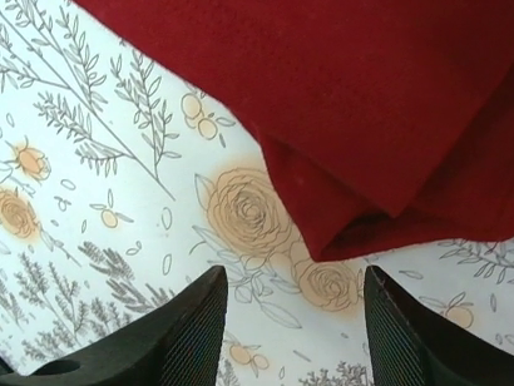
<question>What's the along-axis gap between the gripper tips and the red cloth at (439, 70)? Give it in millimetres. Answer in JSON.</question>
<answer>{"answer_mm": 36}</answer>
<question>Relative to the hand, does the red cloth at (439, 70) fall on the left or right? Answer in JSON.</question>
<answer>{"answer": "right"}</answer>
